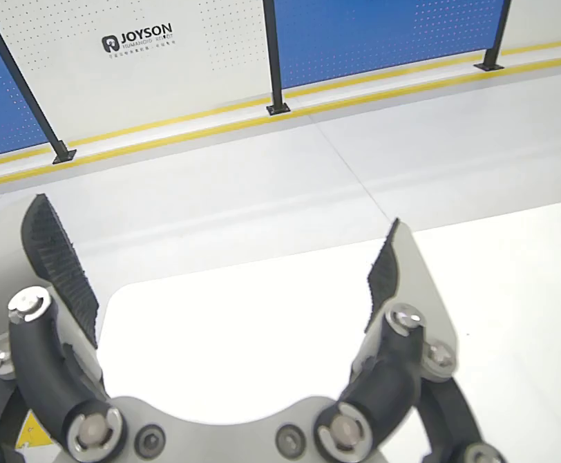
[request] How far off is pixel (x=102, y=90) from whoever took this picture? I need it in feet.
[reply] 5.7 feet.
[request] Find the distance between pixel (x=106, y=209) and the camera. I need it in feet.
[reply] 5.1 feet.
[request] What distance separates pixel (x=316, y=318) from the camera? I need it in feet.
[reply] 1.3 feet.
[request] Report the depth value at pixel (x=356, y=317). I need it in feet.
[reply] 1.3 feet.
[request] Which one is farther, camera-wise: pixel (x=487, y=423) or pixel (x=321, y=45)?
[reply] Pixel (x=321, y=45).
